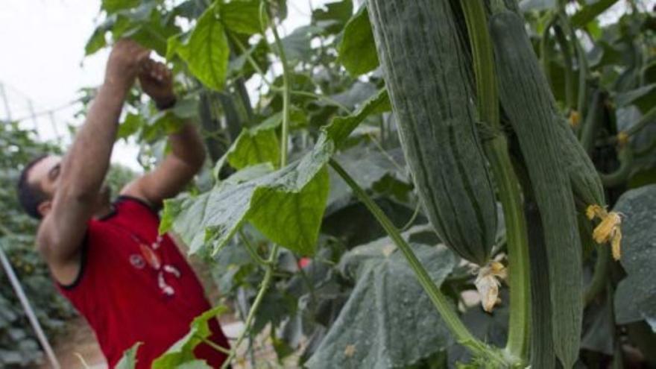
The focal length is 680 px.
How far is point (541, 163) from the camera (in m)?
0.509
